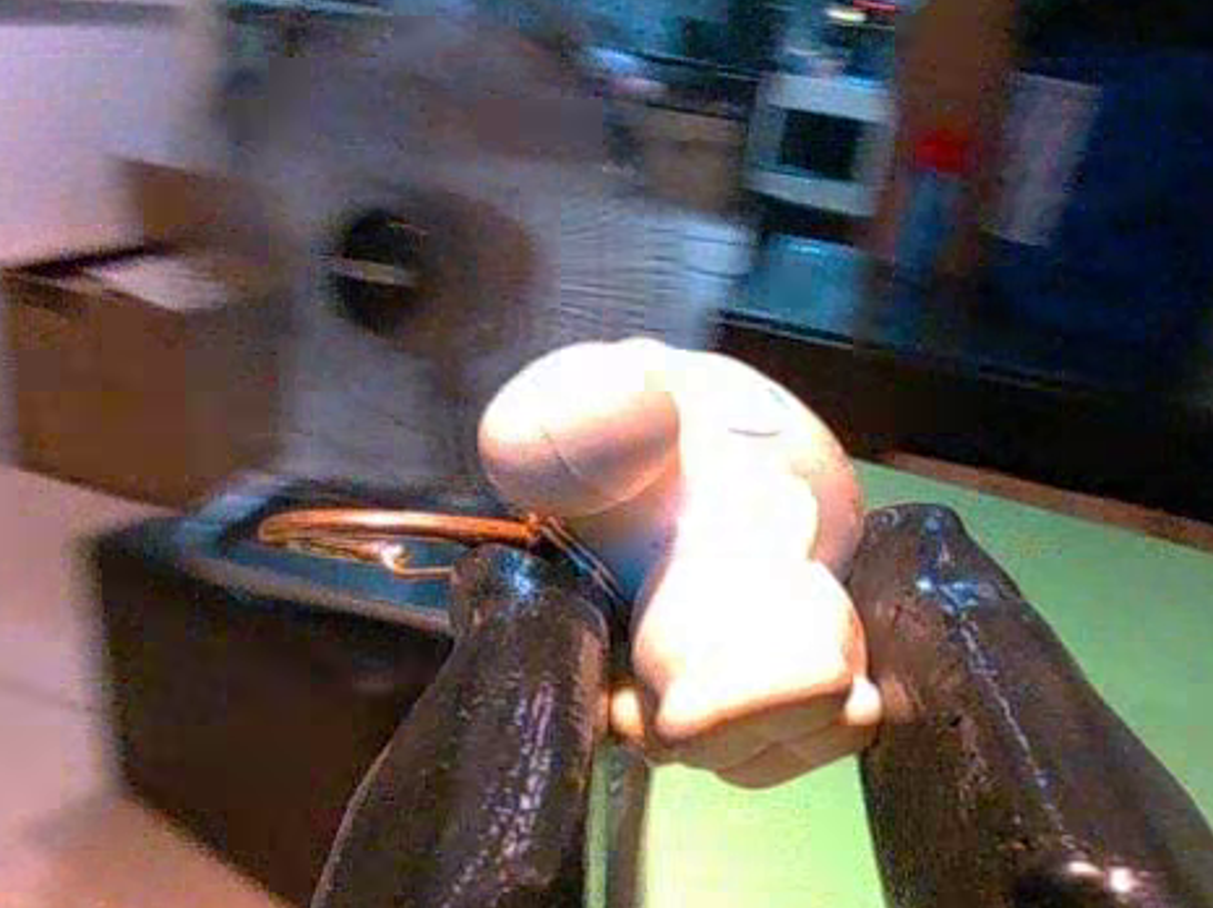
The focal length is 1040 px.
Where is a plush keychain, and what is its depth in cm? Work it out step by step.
Position in the image: (705, 484)
Opposite edges: (605, 344), (817, 765)
Apparent size = sqrt((817 - 605)**2 + (765 - 344)**2) = 471 px
Actual size ~ 4.1 cm
Distance = focal length * actual size / apparent size = 1040 * 4.1 / 471 = 9.1 cm
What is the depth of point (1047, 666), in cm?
6.9
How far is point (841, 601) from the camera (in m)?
0.085
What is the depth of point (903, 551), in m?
0.087
